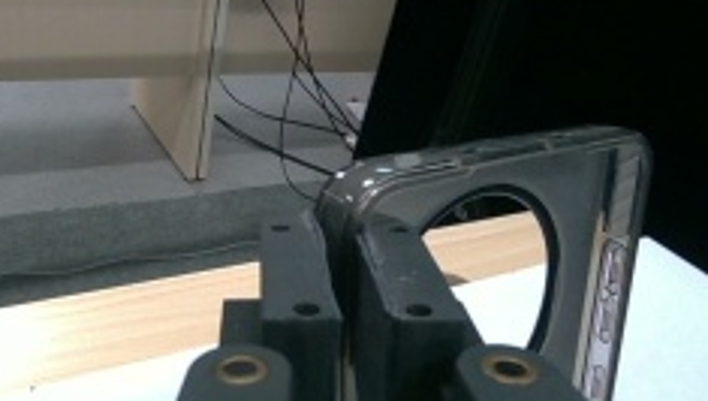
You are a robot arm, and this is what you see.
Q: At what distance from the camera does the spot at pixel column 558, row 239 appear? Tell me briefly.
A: The camera is 0.17 meters from the spot at pixel column 558, row 239.
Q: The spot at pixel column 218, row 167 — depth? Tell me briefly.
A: Approximately 2.00 meters.
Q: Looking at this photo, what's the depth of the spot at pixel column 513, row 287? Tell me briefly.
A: Roughly 0.57 meters.
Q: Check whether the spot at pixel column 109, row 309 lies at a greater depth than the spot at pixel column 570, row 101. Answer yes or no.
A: no
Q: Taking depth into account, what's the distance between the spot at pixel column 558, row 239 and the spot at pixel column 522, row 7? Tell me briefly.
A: Approximately 1.39 meters.
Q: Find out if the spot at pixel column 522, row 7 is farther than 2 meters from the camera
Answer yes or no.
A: no
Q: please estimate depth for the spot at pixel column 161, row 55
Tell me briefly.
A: About 1.67 meters.
